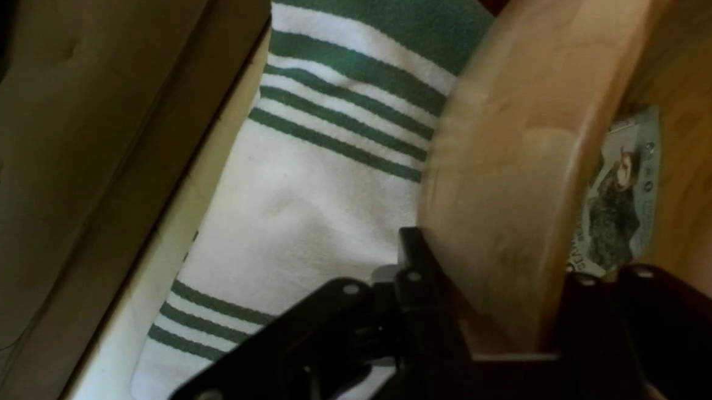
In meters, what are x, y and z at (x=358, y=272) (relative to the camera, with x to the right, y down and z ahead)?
(0.001, 0.037, 0.228)

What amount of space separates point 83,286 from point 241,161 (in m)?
0.446

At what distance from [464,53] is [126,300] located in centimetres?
52.4

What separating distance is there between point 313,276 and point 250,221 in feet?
0.133

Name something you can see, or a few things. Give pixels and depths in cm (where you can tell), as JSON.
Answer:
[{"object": "striped towel", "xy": [320, 212], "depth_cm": 21.0}, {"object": "pale printed packet", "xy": [615, 199]}]

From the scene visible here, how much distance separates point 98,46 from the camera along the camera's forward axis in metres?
0.473

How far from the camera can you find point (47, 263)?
1.647 ft

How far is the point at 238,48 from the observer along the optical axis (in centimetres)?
53.3

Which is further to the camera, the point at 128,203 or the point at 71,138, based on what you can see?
the point at 128,203

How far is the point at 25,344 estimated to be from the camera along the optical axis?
527mm

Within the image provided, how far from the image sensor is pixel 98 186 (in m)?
0.502

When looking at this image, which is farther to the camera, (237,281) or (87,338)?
(87,338)

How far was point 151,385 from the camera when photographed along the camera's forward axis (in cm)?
20.7

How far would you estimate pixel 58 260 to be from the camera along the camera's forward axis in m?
0.507

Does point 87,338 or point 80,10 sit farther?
point 87,338

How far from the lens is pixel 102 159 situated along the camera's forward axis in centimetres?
49.3

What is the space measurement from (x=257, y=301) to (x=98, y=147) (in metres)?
0.376

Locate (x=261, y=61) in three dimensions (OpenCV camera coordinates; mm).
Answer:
(-112, -166, 535)
